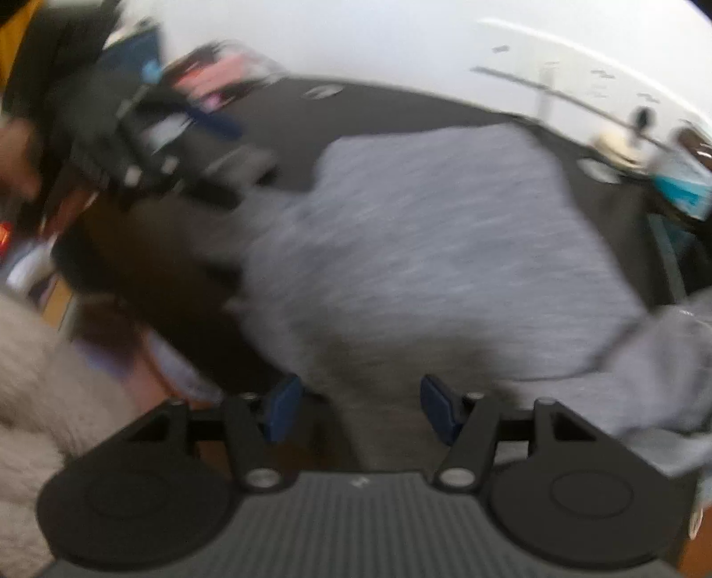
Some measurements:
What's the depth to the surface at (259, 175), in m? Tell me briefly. 0.340 m.
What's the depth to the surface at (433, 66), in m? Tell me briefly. 0.390 m.
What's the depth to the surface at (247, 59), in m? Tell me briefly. 0.544 m.
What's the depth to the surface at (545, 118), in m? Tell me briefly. 0.351 m.
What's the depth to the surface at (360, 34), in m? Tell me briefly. 0.405 m.
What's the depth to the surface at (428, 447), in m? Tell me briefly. 0.176 m.
